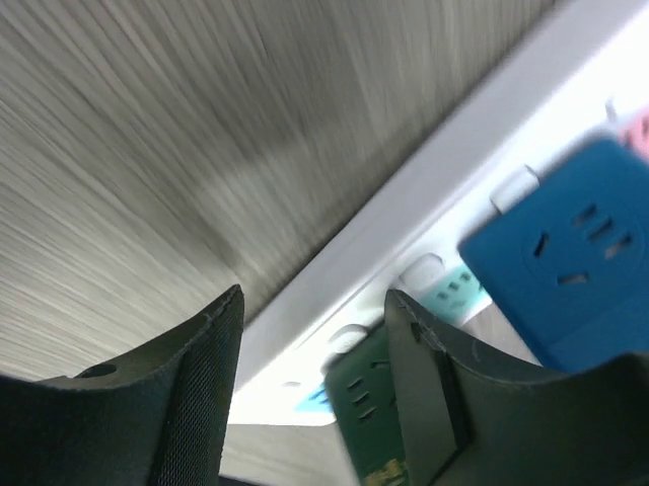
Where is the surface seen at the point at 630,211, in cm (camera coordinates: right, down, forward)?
(9.1, -1.0, 11.8)

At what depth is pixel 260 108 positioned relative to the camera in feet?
0.38

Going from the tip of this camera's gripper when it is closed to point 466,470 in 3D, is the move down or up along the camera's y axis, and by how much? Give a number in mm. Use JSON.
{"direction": "down", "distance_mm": 24}

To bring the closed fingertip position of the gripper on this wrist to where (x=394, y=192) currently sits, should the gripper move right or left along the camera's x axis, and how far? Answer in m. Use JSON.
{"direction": "right", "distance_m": 0.028}

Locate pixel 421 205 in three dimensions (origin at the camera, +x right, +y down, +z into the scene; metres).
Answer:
(0.031, -0.013, 0.128)

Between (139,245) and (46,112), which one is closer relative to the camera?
(46,112)

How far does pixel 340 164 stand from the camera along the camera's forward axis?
139mm

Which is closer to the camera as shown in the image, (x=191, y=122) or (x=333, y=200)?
(x=191, y=122)

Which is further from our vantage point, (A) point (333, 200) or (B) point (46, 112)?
(A) point (333, 200)

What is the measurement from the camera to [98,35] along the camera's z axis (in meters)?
0.09

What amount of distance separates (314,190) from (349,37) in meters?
0.05

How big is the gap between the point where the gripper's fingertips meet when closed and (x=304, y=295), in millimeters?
9

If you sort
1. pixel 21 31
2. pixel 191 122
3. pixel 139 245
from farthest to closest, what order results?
1. pixel 139 245
2. pixel 191 122
3. pixel 21 31

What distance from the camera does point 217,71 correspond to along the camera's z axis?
0.10 m

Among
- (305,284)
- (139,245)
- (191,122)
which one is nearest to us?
(191,122)

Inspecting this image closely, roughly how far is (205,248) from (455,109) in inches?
4.01

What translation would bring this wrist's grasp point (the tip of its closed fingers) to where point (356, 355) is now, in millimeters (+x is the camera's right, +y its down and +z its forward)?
(17, 29, 19)

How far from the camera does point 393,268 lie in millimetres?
139

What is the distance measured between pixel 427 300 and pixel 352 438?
6.5 cm

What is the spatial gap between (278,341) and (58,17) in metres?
0.12

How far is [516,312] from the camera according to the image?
127mm

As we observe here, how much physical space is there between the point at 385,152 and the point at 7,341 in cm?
15.5

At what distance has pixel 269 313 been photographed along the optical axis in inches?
6.64

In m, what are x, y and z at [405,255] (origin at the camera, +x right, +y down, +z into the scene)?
(0.027, 0.003, 0.134)

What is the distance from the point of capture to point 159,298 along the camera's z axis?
15.5 centimetres

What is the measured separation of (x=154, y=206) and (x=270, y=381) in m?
0.09

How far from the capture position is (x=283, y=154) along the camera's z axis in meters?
0.13
